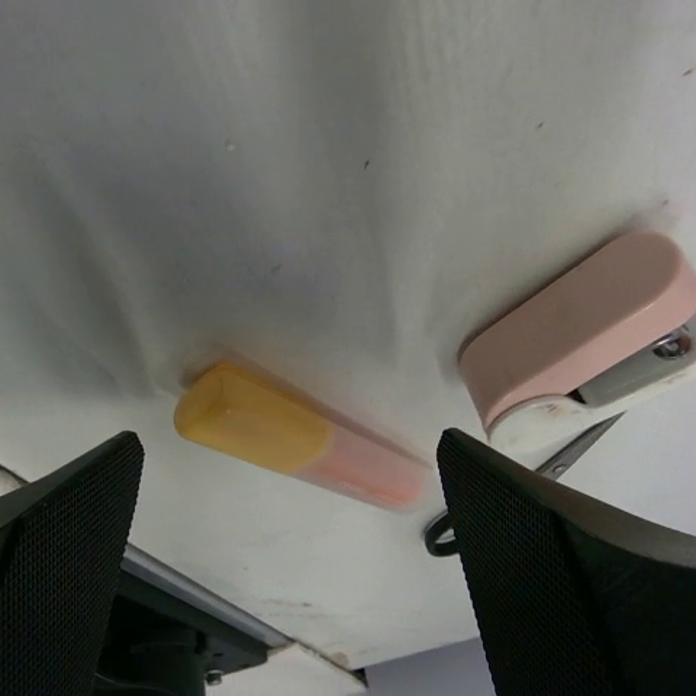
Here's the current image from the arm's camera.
### Suppose you drive the end effector forward by 6 centimetres. Would you still come up short of the scissors @ (438,532)?
no

### How close are the fingertips to the stapler @ (616,332), distance-wise in cm? Tell me briefly.
The gap is 8.3 centimetres.

### Need the left-right offset of the scissors @ (438,532) wrt the fingertips. (in cm) Tell me briefly.
From here, 6.8 centimetres to the right.

